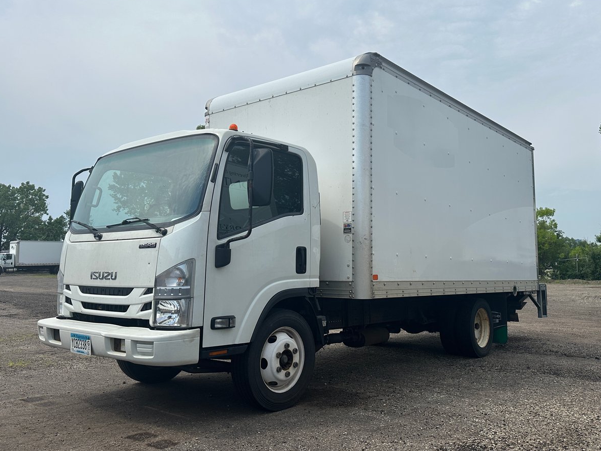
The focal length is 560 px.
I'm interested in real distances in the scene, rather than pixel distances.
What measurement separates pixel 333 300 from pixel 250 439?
2031 millimetres

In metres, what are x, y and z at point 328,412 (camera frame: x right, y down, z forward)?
(0.27, 1.77, 5.37)

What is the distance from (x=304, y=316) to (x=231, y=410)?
1133 millimetres

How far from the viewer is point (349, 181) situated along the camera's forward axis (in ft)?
19.3

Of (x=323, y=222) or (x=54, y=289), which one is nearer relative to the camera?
(x=323, y=222)

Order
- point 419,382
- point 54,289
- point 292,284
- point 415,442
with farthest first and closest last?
1. point 54,289
2. point 419,382
3. point 292,284
4. point 415,442

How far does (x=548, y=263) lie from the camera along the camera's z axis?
121ft

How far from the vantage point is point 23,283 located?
3498cm

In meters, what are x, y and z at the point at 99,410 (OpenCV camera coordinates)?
(-1.93, 1.78, 5.59)

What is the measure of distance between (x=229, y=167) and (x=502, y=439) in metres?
3.22

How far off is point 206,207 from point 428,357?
504 centimetres

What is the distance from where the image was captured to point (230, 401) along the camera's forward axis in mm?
5833

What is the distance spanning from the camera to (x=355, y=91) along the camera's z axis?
594cm

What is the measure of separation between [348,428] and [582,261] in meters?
31.2

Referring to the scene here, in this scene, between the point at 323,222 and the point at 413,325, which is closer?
the point at 323,222

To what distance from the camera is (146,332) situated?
452 cm

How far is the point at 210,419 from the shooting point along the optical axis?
5.18 m

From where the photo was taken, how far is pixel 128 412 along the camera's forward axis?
5.47 m

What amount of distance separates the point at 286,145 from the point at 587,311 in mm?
13179

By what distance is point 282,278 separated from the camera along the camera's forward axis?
5.34 m

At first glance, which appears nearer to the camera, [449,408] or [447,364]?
[449,408]

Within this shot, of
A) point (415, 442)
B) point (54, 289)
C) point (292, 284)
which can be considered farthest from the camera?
point (54, 289)

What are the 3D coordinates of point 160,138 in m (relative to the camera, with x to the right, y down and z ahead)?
(-1.36, -0.86, 5.57)
